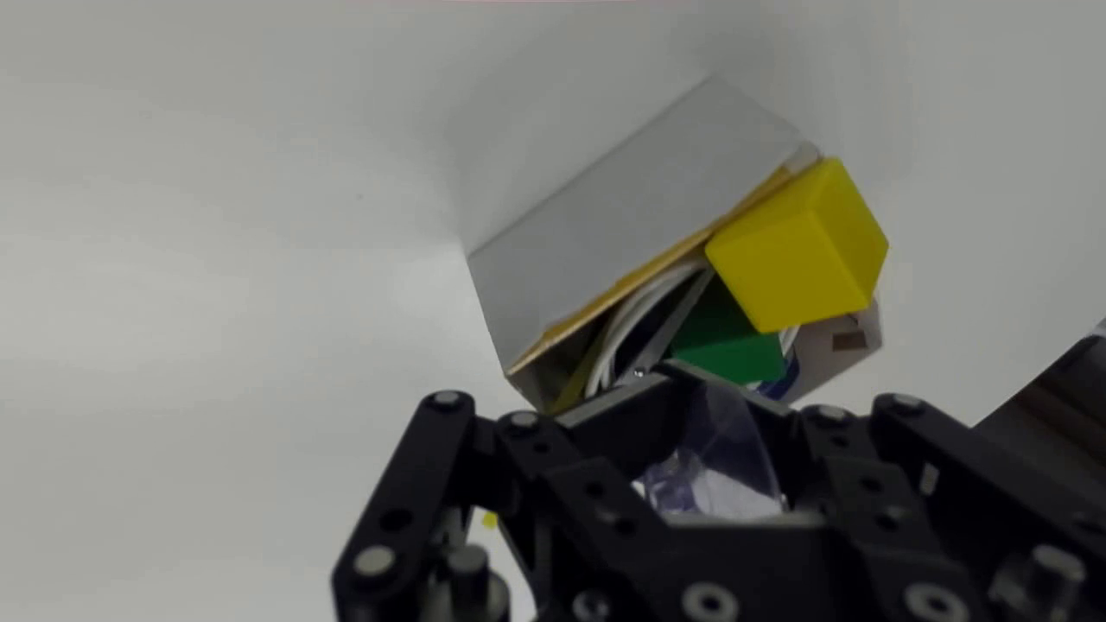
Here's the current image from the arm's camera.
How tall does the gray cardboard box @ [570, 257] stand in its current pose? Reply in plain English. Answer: In this pose, the height of the gray cardboard box @ [570, 257] is 3.8 inches.
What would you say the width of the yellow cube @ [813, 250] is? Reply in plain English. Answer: The yellow cube @ [813, 250] is approximately 2.6 inches in width.
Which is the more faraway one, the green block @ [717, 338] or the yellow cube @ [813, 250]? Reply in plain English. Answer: Of the green block @ [717, 338] and the yellow cube @ [813, 250], the one farther from the camera is the green block.
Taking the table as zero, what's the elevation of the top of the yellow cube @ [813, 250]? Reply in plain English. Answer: Measured up from the table, the highest point of the yellow cube @ [813, 250] is at 6.0 inches.
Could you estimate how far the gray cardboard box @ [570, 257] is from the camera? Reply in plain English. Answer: The distance between the lens and the gray cardboard box @ [570, 257] is 11.8 inches.
